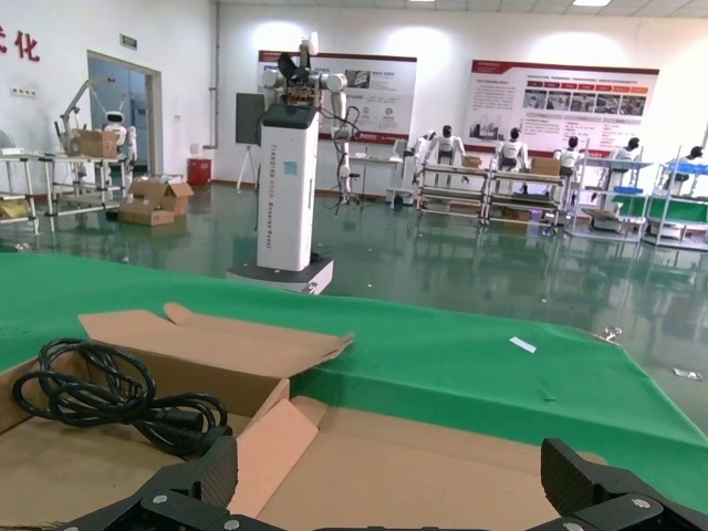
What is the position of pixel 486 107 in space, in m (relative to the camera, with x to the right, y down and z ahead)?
(1.837, -2.269, 6.108)

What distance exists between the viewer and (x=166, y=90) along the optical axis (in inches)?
243.22

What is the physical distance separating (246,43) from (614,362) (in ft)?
23.57

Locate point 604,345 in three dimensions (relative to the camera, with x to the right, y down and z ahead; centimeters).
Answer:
(38.8, 12.1, 67.2)

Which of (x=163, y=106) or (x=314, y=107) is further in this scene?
(x=163, y=106)

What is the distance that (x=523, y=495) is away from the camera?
1.203 feet

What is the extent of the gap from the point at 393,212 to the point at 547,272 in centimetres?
253.4

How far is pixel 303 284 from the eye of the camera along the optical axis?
2506 millimetres

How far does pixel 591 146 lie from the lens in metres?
5.91

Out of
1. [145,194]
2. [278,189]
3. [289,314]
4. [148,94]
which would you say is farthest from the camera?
[148,94]

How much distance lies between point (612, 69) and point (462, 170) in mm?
2395

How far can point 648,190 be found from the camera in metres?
5.39

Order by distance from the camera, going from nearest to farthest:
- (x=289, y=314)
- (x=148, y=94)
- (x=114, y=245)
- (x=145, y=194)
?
(x=289, y=314) → (x=114, y=245) → (x=145, y=194) → (x=148, y=94)

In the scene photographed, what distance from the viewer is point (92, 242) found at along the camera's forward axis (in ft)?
12.89

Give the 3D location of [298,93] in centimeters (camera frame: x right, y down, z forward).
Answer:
(-34.4, -103.2, 255.2)

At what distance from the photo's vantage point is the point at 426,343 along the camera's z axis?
2.119ft

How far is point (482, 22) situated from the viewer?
587.6cm

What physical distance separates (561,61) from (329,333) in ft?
21.24

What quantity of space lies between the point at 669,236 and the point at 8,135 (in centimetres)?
753.7

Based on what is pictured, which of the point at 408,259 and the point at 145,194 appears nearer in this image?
the point at 408,259

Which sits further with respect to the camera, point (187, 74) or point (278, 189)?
point (187, 74)

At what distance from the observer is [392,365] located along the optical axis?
1.882 ft

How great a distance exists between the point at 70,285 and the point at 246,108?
251.93 inches
